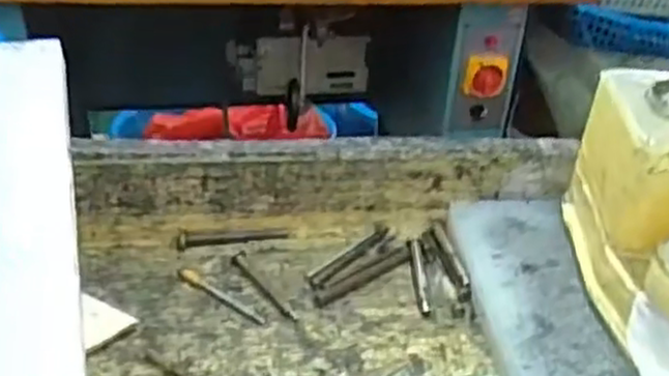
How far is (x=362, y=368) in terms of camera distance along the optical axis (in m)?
0.50

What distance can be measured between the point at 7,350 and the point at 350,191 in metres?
0.27

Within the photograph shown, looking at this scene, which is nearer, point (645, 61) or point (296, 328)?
point (296, 328)

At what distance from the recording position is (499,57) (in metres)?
1.32

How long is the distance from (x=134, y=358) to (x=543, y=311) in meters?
0.27

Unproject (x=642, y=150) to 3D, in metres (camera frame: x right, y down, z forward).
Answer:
(0.187, -0.023, 0.471)

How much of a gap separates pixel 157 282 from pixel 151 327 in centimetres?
4.7

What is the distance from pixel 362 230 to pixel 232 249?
0.10 meters

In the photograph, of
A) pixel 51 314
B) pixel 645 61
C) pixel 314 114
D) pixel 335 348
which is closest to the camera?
pixel 51 314

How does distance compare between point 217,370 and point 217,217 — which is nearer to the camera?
point 217,370

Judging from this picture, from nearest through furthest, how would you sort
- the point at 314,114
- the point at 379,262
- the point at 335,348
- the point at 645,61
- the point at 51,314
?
the point at 51,314 < the point at 335,348 < the point at 379,262 < the point at 645,61 < the point at 314,114

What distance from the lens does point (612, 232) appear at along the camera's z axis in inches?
19.82

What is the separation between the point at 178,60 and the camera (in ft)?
5.33

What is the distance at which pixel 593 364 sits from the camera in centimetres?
47.1

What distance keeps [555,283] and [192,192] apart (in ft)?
0.89

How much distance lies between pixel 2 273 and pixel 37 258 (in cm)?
2.2

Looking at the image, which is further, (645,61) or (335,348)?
(645,61)

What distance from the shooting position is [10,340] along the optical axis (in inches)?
17.98

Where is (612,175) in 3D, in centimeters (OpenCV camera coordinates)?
(18.3, -0.8, 51.0)

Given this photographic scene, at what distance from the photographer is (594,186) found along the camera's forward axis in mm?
538

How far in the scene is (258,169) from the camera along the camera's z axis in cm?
58.3

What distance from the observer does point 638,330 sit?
18.14 inches

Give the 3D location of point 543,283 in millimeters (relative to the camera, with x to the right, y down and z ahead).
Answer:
(144, 66, 537)
